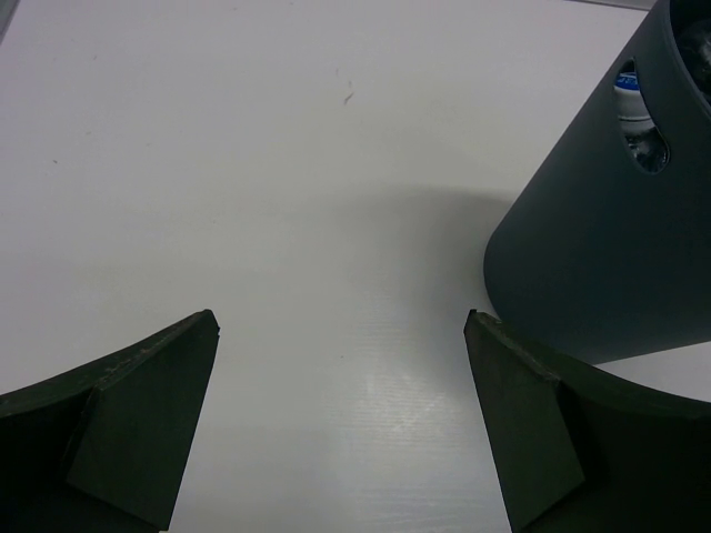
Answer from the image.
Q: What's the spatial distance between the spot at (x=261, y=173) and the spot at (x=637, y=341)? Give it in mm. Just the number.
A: 329
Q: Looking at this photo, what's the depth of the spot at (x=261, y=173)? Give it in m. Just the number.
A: 0.405
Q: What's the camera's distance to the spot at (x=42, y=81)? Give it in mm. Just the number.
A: 418
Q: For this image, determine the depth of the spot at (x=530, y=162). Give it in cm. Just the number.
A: 44.8
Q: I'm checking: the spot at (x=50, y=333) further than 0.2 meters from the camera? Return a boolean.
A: True
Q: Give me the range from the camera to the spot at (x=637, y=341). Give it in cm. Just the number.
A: 28.3
